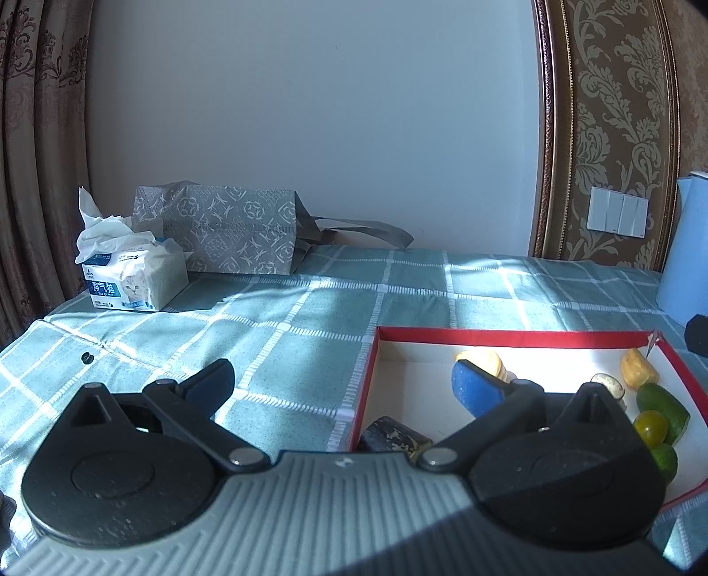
How far back from the lens is pixel (304,426)? Answer in centimeters. Reply in plain English. The photo places pixel (304,426) at a depth of 22.5 centimetres.
How far back from the lens is pixel (463,38)? Answer in centimeters. Reply in plain English. The photo places pixel (463,38) at a depth of 50.9 centimetres.
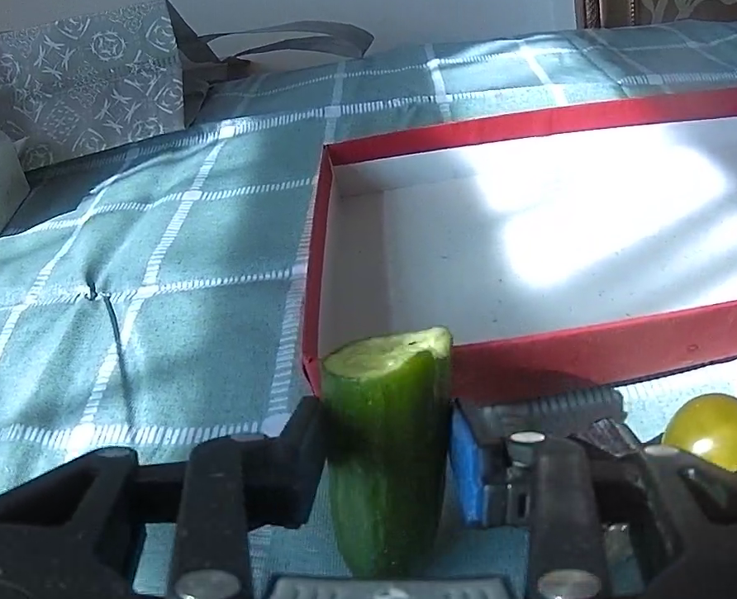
How far back from the lens is pixel (64,383)? Answer in centimeters. Reply in plain English. The photo places pixel (64,383) at a depth of 27.0 centimetres.
How far back from the lens is pixel (511,75)? Answer in centimeters. Reply in plain English. The photo places pixel (511,75) at a depth of 50.0 centimetres.
